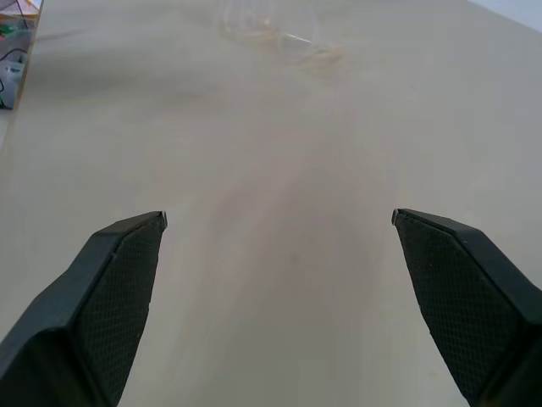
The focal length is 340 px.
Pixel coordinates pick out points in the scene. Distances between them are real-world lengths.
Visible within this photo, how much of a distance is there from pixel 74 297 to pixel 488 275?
0.248 ft

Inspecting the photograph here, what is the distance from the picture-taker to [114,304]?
6.7cm

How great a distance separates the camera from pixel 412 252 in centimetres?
9.1

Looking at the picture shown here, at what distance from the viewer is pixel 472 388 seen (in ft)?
0.216

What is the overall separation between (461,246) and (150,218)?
3.00 inches

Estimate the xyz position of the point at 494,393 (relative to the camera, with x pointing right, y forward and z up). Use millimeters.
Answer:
(43, 61, -36)

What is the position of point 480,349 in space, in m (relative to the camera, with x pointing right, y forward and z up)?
(0.041, 0.064, -0.028)

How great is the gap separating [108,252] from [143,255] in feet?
0.053

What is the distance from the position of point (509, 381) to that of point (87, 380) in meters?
0.076

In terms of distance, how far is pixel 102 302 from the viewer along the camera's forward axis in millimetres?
62

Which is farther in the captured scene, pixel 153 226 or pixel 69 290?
pixel 153 226

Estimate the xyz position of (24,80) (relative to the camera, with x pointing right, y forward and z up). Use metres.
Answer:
(-0.223, 0.304, 0.112)

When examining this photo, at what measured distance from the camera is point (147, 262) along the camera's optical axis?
0.086 metres

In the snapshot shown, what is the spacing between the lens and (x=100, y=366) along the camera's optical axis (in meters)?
0.062

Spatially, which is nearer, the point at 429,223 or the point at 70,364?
the point at 70,364

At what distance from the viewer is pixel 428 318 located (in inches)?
3.24

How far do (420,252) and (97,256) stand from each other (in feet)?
0.252

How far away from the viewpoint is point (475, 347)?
0.065 meters

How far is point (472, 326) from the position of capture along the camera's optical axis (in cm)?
6.6
